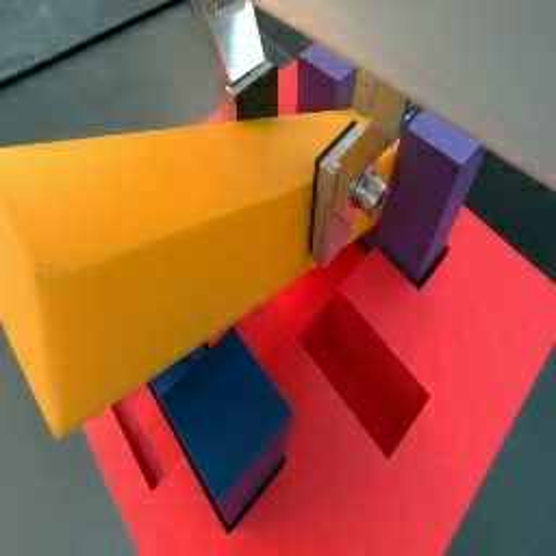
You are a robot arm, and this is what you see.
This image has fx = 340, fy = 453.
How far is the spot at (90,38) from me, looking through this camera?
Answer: 36.8 cm from the camera.
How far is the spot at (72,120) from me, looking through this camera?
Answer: 31.9 cm from the camera.
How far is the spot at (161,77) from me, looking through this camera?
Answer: 35.1 cm from the camera.
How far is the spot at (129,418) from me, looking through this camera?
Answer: 16.6 cm from the camera.
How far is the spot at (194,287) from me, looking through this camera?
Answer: 9.1 cm from the camera.
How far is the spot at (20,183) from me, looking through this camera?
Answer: 7.6 cm from the camera.
